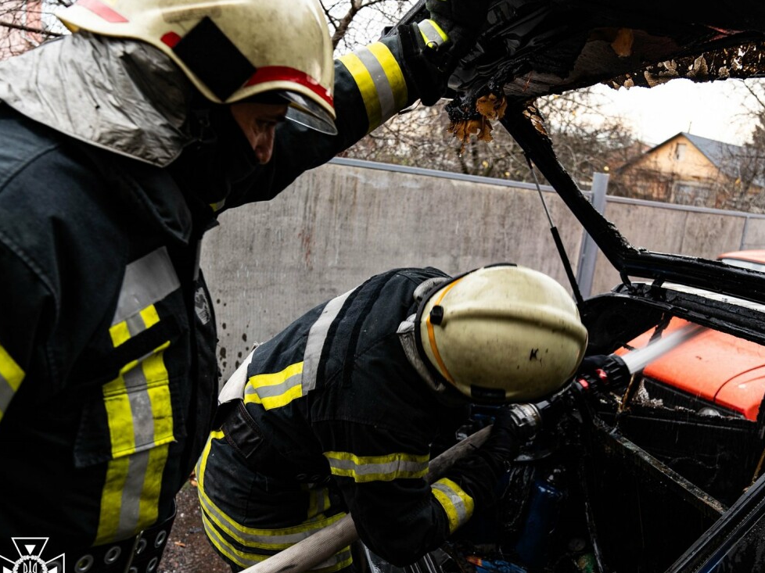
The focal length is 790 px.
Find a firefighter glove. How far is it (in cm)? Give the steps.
Position in the image: (489, 460)
Edges: (468, 493), (511, 416)
Apparent size = √((511 − 468)² + (493 − 416)²) = 88 px
True size ≈ 18.0 cm
Distance = focal length × true size ÷ apparent size = 790 × 18.0 ÷ 88 = 161.6 cm
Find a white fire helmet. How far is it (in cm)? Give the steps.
Position in the image: (503, 334)
Edges: (418, 321), (586, 343)
Apparent size = √((586 − 418)² + (343 − 321)²) = 169 px
True size ≈ 27.7 cm
Distance = focal length × true size ÷ apparent size = 790 × 27.7 ÷ 169 = 129.5 cm
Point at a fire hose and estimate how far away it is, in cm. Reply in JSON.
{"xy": [348, 533], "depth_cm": 147.5}
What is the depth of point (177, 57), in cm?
97.9
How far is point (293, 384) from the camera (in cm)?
141.6
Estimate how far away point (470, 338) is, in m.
1.271
